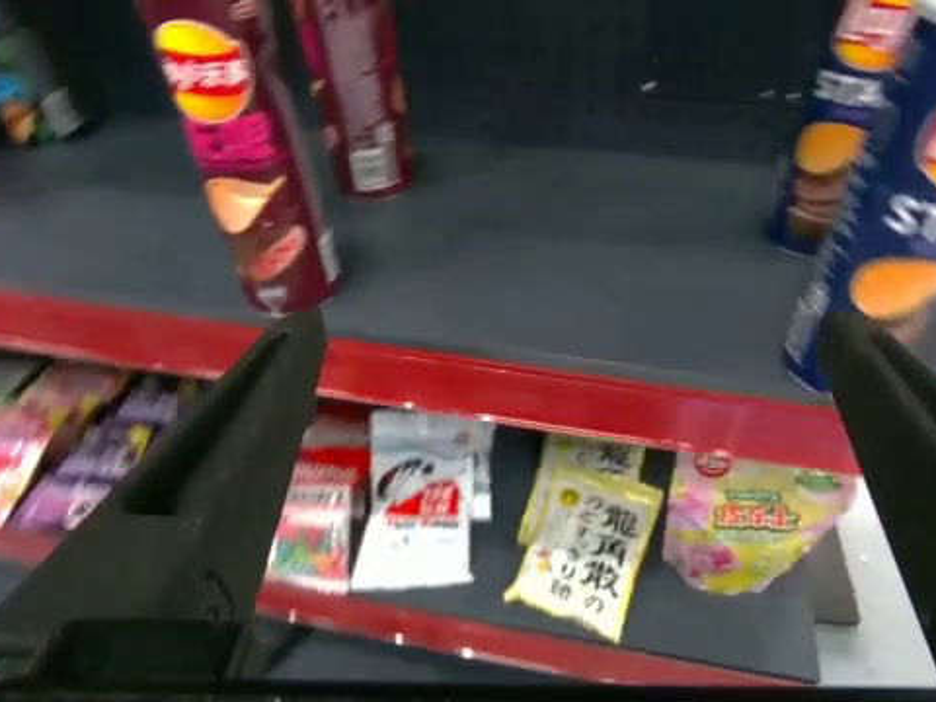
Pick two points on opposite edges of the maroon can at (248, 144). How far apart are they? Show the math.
Real size: about 5.5 cm
Opposite edges: (198, 163), (295, 128)
Size in pixels = sqrt((295 - 198)^2 + (163 - 128)^2) = 103 px
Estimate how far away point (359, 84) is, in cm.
47.6
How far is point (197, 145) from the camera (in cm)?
33.8
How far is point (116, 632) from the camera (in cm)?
6.3
